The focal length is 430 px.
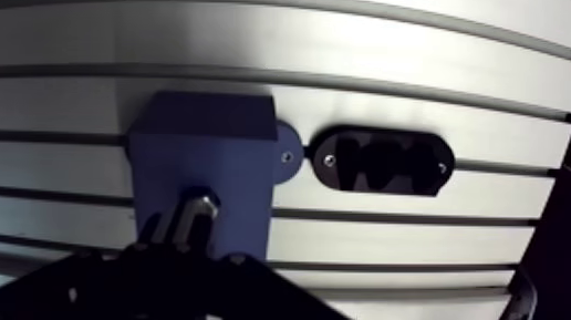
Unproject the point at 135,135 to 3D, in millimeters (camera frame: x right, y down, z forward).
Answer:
(-74, -12, 200)

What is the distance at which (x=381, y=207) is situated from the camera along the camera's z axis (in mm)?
312

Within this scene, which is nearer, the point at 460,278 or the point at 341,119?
the point at 341,119

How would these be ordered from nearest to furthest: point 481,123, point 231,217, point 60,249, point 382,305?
point 231,217
point 481,123
point 60,249
point 382,305

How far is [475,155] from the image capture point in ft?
0.973

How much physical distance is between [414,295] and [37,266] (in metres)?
0.336

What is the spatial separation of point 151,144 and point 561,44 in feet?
0.953

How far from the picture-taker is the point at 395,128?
0.929 feet

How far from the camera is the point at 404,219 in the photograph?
0.322 m

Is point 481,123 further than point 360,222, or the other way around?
point 360,222

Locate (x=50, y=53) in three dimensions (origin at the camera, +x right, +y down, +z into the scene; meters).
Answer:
(-0.154, -0.072, 0.243)

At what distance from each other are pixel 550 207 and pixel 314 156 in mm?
1698

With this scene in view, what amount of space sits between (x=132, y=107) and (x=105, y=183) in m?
0.064

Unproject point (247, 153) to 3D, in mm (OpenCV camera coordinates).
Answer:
(-19, -3, 208)

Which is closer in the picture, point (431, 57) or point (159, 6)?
point (159, 6)

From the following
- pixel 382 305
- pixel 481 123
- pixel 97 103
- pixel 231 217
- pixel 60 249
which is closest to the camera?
pixel 231 217

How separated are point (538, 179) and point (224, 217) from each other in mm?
261

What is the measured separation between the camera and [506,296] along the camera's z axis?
13.96 inches

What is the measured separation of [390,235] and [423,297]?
0.079m

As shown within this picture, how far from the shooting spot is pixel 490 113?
282 millimetres

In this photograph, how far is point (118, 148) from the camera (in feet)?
0.914

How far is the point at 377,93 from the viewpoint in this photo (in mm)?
273

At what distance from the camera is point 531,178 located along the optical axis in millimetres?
309
